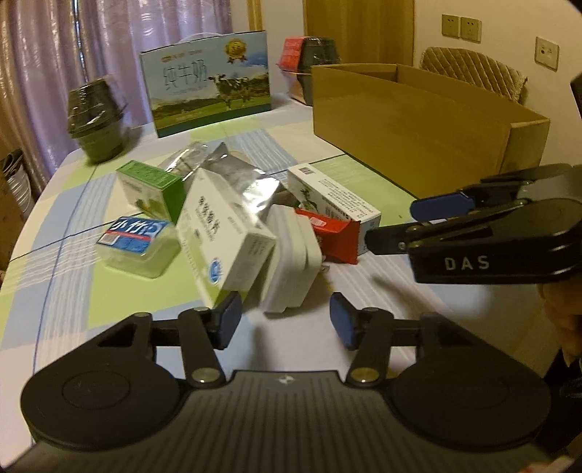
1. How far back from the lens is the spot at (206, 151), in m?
About 0.342 m from the camera.
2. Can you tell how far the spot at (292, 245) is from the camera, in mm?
Depth: 168 mm.
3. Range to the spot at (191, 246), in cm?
About 22.0 cm.
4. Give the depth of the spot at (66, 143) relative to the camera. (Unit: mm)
Close to 1099 mm.
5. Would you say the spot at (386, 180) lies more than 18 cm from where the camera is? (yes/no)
Yes.
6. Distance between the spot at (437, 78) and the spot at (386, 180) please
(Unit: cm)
Somewhere around 25.7 cm.
